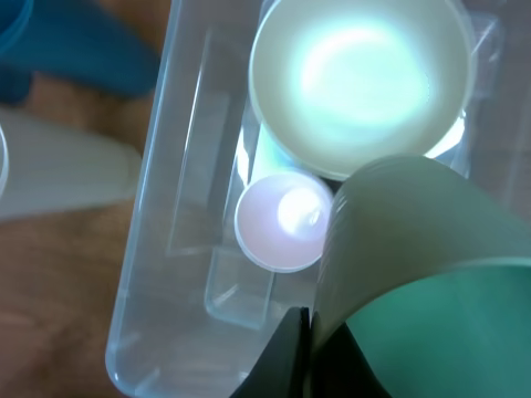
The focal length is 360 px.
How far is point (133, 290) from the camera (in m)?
0.273
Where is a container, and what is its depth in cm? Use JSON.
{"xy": [202, 304], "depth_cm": 39.6}
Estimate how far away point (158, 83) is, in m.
0.258
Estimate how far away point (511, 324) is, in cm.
10.7
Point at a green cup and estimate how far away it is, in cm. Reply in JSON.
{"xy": [480, 314], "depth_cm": 11.5}
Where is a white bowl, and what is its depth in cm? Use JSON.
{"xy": [362, 71], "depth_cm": 32.1}
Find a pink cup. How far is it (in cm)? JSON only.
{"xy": [283, 208], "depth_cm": 28.6}
